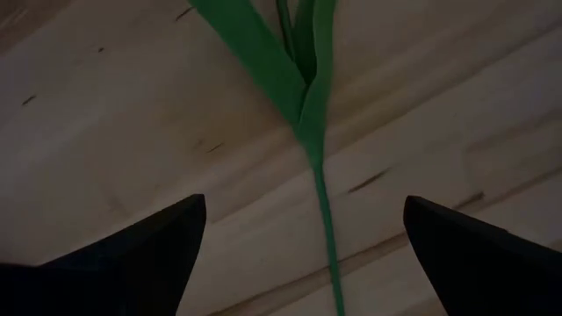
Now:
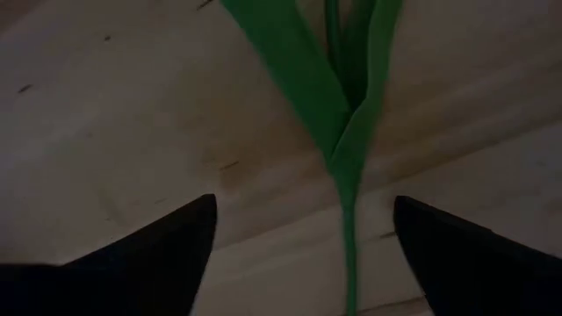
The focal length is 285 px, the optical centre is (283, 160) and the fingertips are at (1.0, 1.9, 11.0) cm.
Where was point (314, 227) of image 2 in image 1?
[292, 191]
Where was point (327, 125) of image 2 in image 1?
[291, 103]
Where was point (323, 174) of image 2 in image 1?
[293, 144]
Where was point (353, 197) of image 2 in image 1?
[320, 159]
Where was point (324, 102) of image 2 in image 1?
[286, 84]
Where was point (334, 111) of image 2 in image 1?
[295, 90]
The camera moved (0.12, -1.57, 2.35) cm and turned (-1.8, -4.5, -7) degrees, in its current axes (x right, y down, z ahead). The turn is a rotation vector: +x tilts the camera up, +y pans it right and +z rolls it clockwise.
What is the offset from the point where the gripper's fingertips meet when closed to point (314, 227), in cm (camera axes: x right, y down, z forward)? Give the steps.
Match in image 1: (292, 191)
Lens distortion: small
Without the rotation = (292, 191) rotated by (1.8, 4.5, 7) degrees = (311, 184)
Disparity in y = 184 − 227 = -43 px
Pixels from centre = 184 − 160 = 24 px
Depth = (focal length × move down − pixels from centre × move ahead) / disparity = (285 × (-1.57) − 24 × 2.35) / (-43) = (-447.45 − 56.4) / (-43) = -503.85 / (-43) = 11.7 cm
Right of the camera = (x − centre x) × depth / focal length = (314 − 283) × 11.7 / 285 = 1.3 cm
Down from the camera = (y − centre y) × depth / focal length = (227 − 160) × 11.7 / 285 = 2.8 cm
From the fingertips = (right, down, depth) − fingertips = (1.3, 2.8, 11.7) − (1.0, 1.9, 11.0) = (0.3, 0.9, 0.7) cm
Would the fingertips close on that exact spot? maybe
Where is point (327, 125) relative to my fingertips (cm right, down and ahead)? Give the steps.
Match in image 1: (291, 103)
Lens distortion: small
Without the rotation = (291, 103) rotated by (1.8, 4.5, 7) degrees = (321, 96)
Disparity in y = 96 − 125 = -29 px
Pixels from centre = 96 − 160 = -64 px
Depth = (focal length × move down − pixels from centre × move ahead) / disparity = (285 × (-1.57) − (-64) × 2.35) / (-29) = (-447.45 − (-150.4)) / (-29) = -297.05 / (-29) = 10.2 cm
Right of the camera = (x − centre x) × depth / focal length = (327 − 283) × 10.2 / 285 = 1.6 cm
Down from the camera = (y − centre y) × depth / focal length = (125 − 160) × 10.2 / 285 = -1.3 cm
From the fingertips = (right, down, depth) − fingertips = (1.6, -1.3, 10.2) − (1.0, 1.9, 11.0) = (0.6, -3.2, -0.8) cm
Would the fingertips close on that exact spot? no
